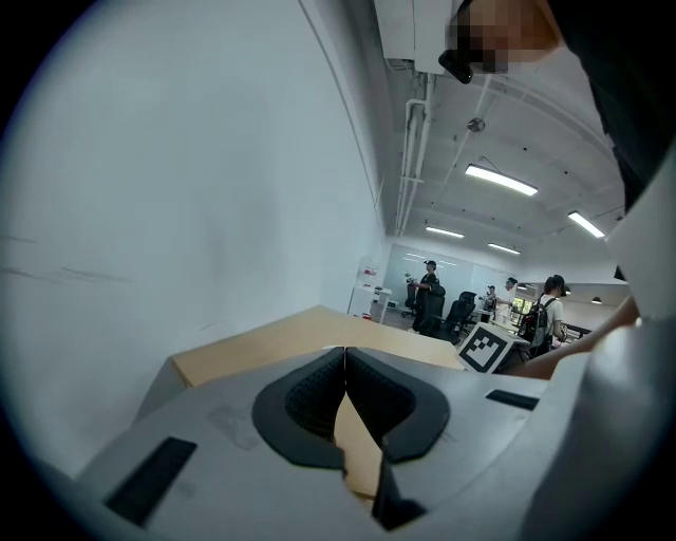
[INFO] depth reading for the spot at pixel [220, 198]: 34.8 centimeters
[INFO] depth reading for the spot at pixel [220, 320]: 42.6 centimeters
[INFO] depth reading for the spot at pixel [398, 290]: 424.8 centimeters
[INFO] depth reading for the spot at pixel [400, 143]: 213.6 centimeters
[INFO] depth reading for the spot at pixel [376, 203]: 229.0 centimeters
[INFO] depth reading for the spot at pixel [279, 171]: 51.1 centimeters
